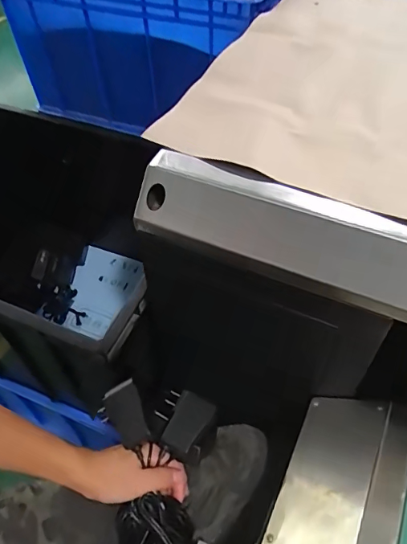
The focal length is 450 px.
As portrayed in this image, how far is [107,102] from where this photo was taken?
2.887 ft

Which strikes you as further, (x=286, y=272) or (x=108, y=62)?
(x=108, y=62)

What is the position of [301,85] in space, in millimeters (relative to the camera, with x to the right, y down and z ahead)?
(134, -255, 607)

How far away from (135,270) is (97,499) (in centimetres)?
61.1

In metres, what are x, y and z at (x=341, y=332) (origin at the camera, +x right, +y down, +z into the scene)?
(0.137, 0.060, 0.447)

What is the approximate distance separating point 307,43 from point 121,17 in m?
0.328

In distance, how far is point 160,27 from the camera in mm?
712

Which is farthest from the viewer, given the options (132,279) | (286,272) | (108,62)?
(132,279)

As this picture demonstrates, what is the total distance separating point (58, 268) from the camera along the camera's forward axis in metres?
1.012

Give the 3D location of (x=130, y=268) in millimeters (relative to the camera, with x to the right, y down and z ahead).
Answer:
(-172, -8, 1046)

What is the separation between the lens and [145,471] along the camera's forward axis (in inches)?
19.41

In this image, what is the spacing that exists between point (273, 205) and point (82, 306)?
0.682 m

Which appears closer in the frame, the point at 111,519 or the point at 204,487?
the point at 111,519

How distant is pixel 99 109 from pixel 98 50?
0.123m

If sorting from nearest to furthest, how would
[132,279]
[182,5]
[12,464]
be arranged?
1. [12,464]
2. [182,5]
3. [132,279]

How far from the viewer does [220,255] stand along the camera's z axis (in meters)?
0.435

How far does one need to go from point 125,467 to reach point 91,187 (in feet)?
1.915

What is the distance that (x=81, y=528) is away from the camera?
495 millimetres

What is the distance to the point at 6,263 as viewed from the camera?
3.229 ft

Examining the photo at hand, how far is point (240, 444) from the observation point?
596 mm

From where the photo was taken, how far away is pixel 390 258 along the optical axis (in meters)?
0.389

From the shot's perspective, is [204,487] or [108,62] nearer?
[204,487]

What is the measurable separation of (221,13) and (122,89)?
27.6 centimetres
